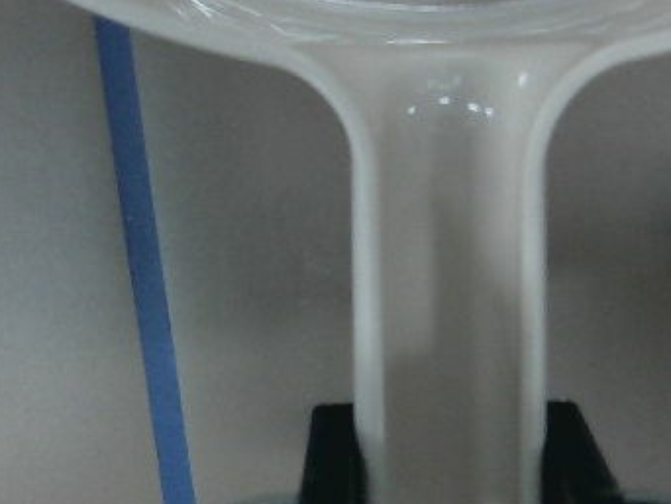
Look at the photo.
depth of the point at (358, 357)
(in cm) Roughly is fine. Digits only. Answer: 15
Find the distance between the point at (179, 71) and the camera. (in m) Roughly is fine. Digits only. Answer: 0.26
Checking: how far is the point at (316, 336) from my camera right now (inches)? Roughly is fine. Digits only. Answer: 10
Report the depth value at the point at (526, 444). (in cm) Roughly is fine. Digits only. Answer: 15
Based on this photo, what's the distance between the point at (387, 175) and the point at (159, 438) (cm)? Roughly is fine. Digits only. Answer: 16
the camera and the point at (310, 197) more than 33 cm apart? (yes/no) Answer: no
